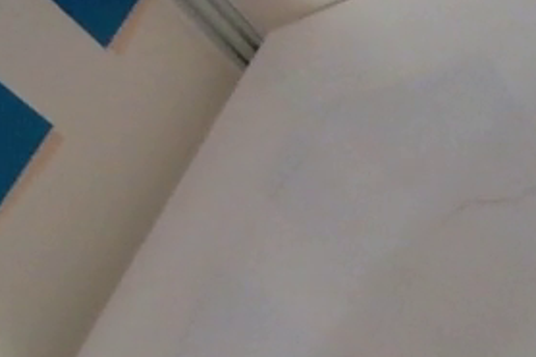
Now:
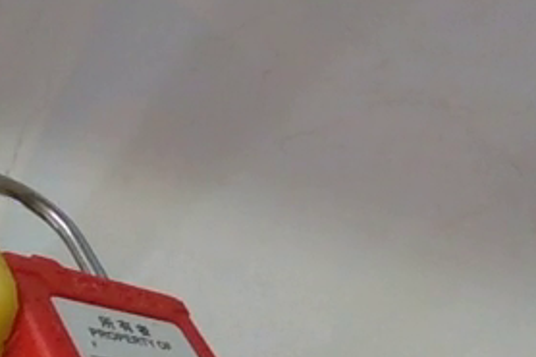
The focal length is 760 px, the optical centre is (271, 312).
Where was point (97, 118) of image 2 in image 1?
out of view
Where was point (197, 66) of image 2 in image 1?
out of view
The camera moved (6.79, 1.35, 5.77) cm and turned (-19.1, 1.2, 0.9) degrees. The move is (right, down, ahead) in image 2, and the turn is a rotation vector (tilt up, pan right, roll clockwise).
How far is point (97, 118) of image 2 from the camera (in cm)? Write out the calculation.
Match in image 1: out of view, so can't triangulate
Depth by eye ~ 45.4 cm
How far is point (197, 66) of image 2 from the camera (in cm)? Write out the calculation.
Match in image 1: out of view, so can't triangulate
Depth by eye ~ 39.9 cm
